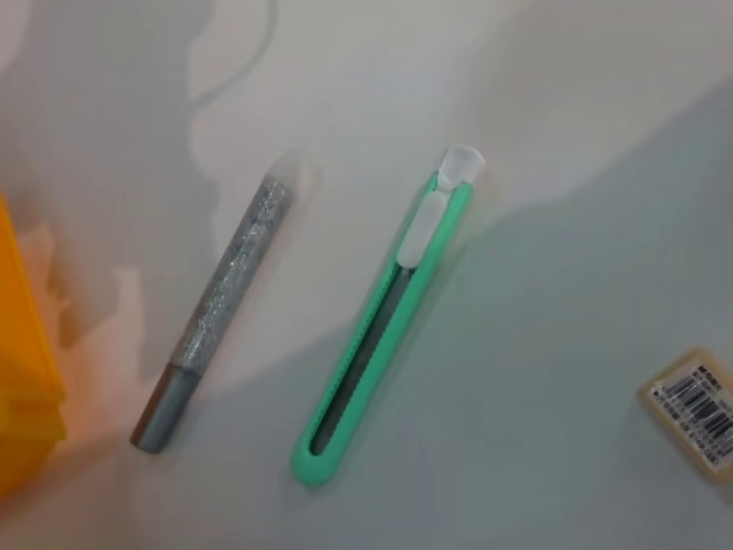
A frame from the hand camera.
Give me the range from the camera to point (x=395, y=188). Answer in inches. No need to be exact.

10

If you measured from the camera, would point (x=621, y=151) or point (x=87, y=272) be closer?

point (x=621, y=151)

Find the depth of point (x=238, y=268). Answer in inches. No need to be exact.

10

